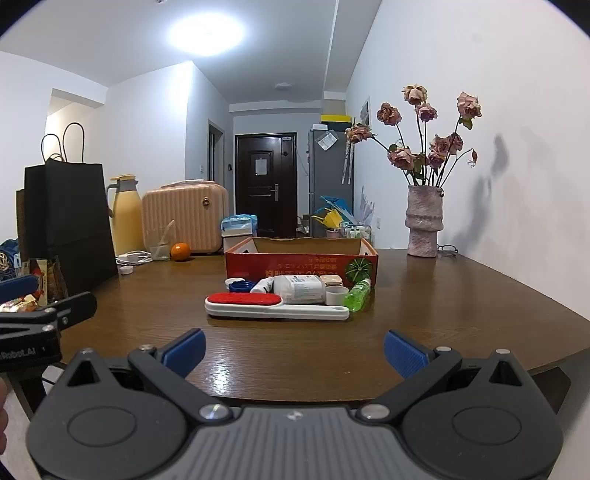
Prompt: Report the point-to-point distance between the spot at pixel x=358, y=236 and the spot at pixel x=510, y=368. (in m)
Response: 2.30

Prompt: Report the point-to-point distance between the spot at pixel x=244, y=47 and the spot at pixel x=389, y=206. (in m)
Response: 2.49

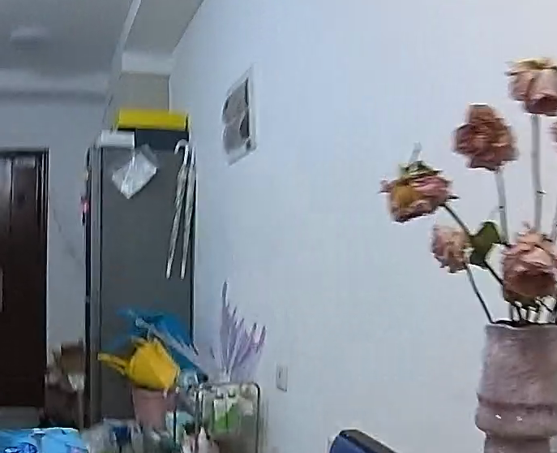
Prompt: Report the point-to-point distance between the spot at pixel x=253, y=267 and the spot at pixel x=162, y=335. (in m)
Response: 0.58

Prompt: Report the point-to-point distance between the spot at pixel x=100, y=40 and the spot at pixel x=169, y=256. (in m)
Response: 1.77

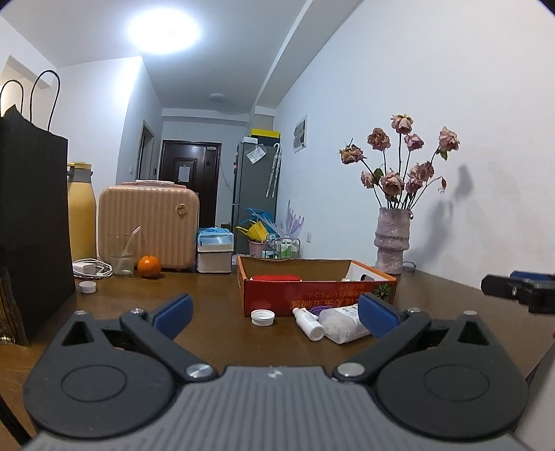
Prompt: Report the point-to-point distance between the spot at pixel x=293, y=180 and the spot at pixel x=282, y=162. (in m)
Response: 0.62

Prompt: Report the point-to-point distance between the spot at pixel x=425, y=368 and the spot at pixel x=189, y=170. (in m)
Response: 5.15

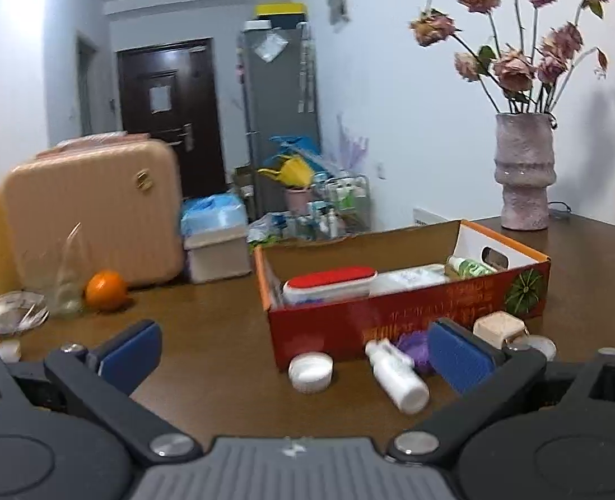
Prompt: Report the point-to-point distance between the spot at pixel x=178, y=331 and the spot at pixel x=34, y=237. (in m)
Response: 0.31

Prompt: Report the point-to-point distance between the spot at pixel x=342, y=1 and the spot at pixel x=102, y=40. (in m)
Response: 3.02

